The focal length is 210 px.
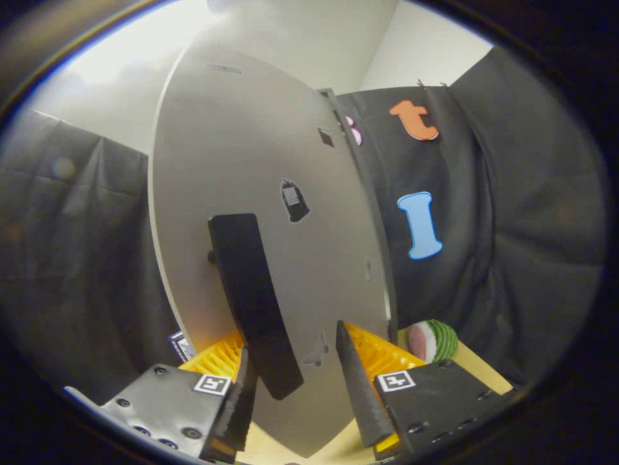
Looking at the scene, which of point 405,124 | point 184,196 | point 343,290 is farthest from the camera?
point 405,124

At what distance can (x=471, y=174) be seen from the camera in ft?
2.304

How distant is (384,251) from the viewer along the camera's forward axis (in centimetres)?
37.1

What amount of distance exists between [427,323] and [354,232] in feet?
1.744

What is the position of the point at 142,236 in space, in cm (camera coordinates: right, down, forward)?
(-75.7, 1.2, 73.9)

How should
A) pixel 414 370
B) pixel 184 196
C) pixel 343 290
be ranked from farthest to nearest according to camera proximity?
pixel 343 290 > pixel 184 196 > pixel 414 370

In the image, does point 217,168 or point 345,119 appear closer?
point 217,168

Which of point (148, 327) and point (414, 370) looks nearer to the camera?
point (414, 370)

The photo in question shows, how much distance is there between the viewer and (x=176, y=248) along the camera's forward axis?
0.109 meters

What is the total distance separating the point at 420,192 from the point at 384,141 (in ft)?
0.974

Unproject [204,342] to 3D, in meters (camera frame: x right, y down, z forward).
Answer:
(-0.067, 0.080, 0.105)

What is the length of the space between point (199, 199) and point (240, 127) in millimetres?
99

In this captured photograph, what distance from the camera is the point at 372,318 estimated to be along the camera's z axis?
0.305 meters

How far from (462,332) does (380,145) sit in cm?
116.0

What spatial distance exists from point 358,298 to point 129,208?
3.287ft

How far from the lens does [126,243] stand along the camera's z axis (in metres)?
0.648

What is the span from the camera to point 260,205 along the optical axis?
6.89 inches

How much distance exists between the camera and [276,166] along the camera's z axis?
0.662 ft

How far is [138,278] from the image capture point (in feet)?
2.185

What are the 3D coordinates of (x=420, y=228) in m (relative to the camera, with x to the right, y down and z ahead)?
(0.471, -0.021, 0.809)

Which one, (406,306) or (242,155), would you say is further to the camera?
(406,306)

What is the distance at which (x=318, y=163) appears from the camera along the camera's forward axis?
0.883ft

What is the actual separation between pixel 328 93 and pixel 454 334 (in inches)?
33.22
